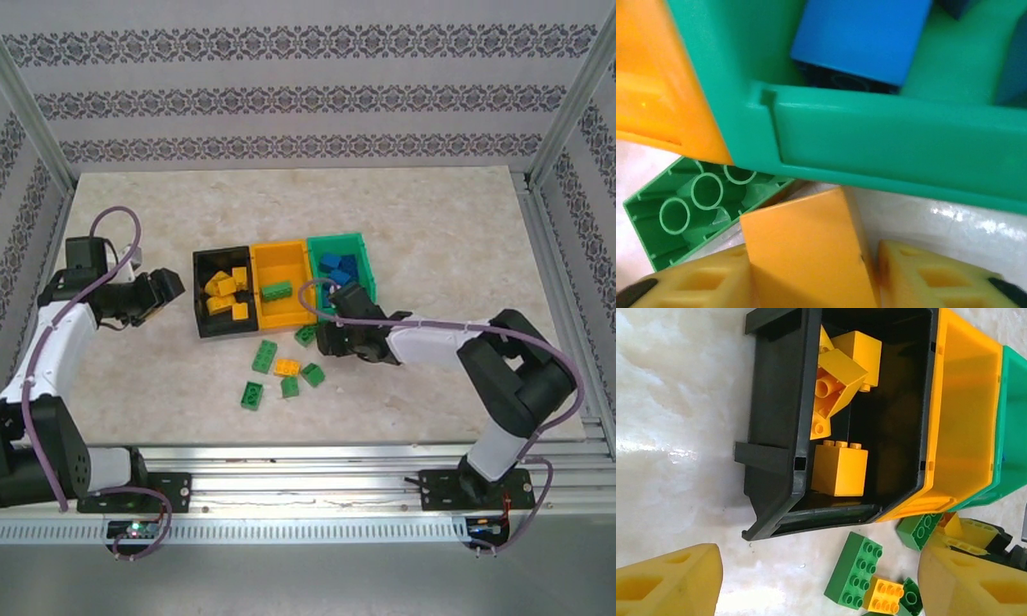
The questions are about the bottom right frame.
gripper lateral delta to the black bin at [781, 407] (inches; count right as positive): -1
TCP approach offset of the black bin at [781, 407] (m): 0.11
